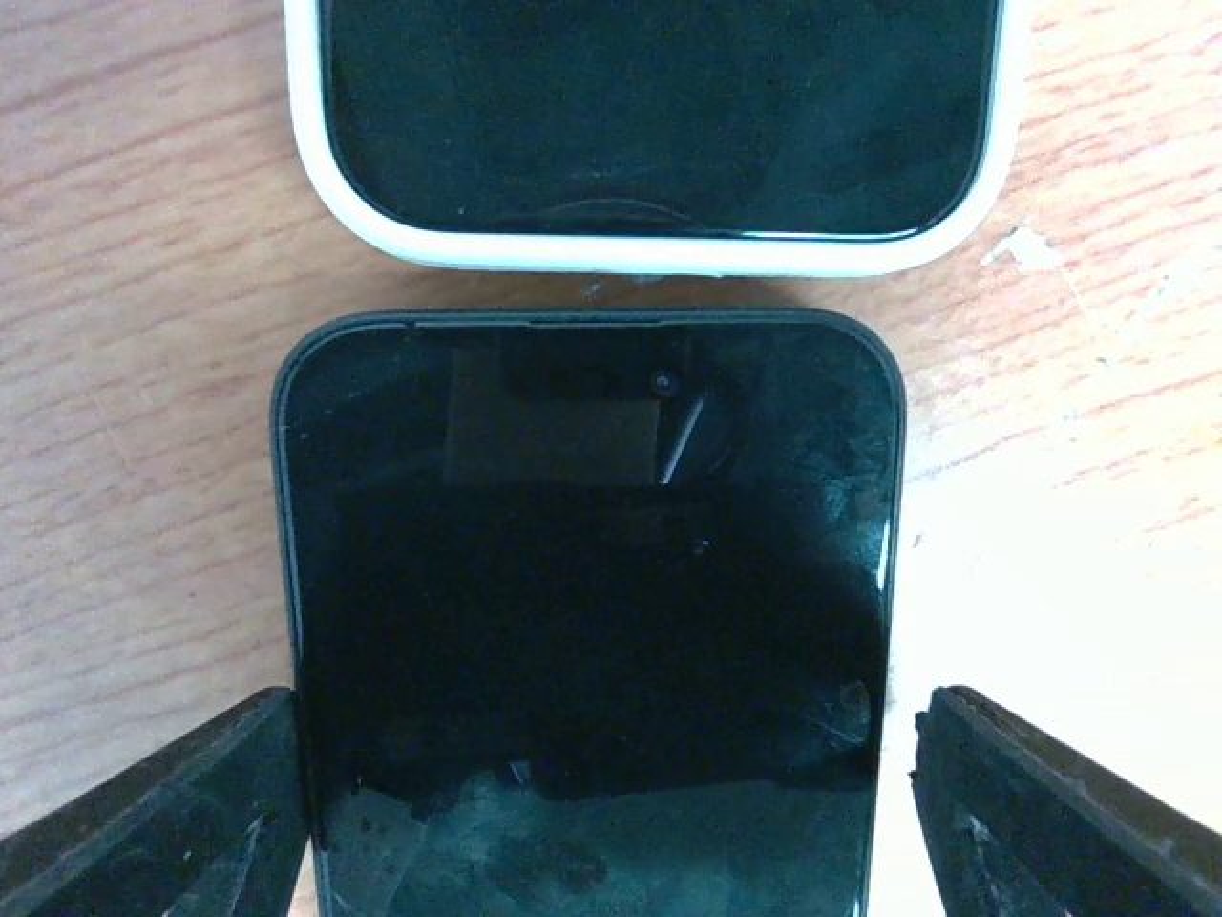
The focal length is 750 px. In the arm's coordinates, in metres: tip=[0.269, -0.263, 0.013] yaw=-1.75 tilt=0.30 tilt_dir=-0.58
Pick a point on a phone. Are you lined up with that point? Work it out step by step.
Phone: pixel (592, 543)
Where the gripper would land: (615, 734)
Gap right in the picture ≈ -0.004 m
Gap up in the picture ≈ 0.027 m
Picture right, in the arm's axes = (cos(yaw), sin(yaw)) = (cos(-1.75), sin(-1.75)) = (-0.178, -0.984)
Picture up, in the arm's axes = (-sin(yaw), cos(yaw)) = (0.984, -0.178)
Move = gap right × picture right + gap up × picture up = -0.004 × (-0.178, -0.984) + 0.027 × (0.984, -0.178) = (0.027, -0.001) m
New position = tip + move = (0.269, -0.263) + (0.027, -0.001) = (0.296, -0.264) m
Length of the move = √(0.027² + (-0.001)²) = 0.027 m
Lined up (within 0.02 m)? 0.027 ≥ 0.02, so no
